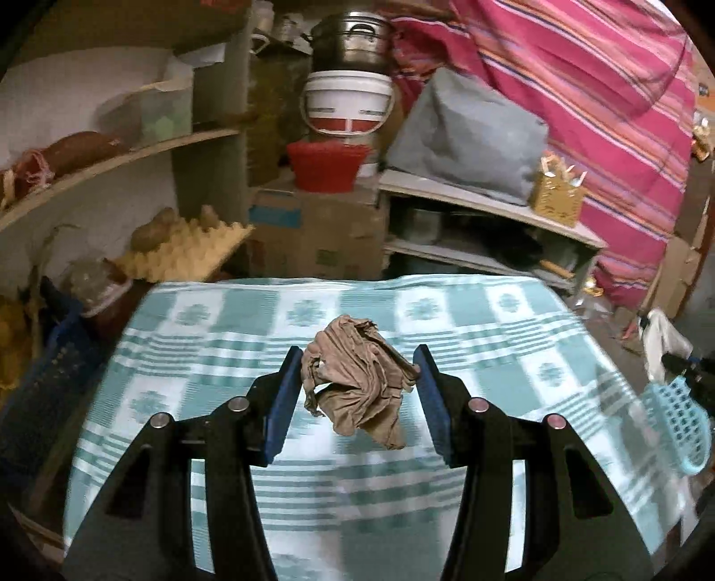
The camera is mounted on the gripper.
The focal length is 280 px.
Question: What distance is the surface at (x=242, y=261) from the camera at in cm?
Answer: That's 74.5 cm.

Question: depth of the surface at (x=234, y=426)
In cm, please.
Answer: The camera is 6.2 cm from the surface at (x=234, y=426).

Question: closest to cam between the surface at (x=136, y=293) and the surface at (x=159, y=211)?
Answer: The surface at (x=136, y=293) is closer.

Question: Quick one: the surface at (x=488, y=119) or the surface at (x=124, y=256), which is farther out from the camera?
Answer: I'd go with the surface at (x=488, y=119).

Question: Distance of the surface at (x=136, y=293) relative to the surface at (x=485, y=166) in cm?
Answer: roughly 90.3 cm

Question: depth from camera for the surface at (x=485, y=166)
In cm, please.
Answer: I'd say 69.4 cm.

